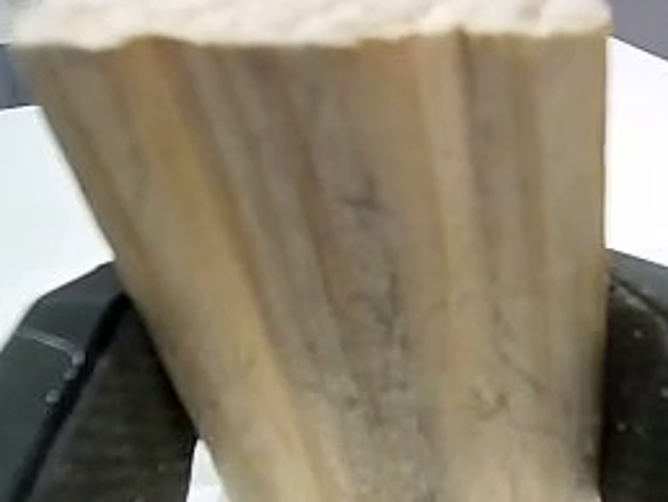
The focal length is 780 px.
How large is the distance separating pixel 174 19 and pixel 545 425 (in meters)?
0.052

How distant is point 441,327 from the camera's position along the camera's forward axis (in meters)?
0.073

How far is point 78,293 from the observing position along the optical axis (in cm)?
7.8

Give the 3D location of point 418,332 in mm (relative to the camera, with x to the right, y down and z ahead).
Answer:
(8, 8, 73)

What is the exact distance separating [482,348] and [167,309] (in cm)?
3.0

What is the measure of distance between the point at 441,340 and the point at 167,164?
2.9 centimetres

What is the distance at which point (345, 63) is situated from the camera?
61mm

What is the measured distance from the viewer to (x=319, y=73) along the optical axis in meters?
0.061

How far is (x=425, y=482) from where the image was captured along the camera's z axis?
82 mm

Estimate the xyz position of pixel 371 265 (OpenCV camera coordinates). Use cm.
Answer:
(0.3, 0.1, 6.9)

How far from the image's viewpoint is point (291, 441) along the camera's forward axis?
0.081 metres

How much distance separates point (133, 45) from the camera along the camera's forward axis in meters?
0.062

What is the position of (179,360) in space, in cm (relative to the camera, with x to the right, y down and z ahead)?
(-1.5, 1.1, 7.9)

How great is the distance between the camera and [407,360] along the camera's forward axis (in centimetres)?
7.5

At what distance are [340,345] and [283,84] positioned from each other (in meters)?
0.026

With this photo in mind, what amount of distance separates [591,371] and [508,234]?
0.063ft

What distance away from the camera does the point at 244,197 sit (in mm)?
67
